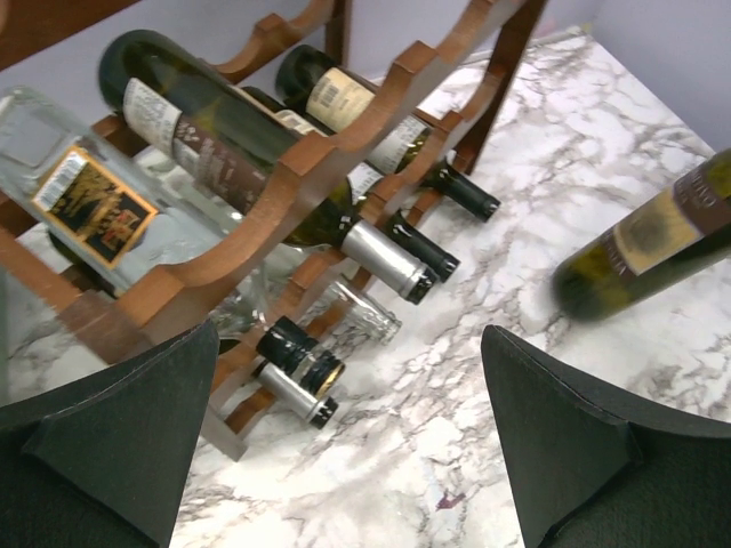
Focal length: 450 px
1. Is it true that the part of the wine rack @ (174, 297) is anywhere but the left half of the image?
no
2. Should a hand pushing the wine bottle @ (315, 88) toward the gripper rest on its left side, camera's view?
yes
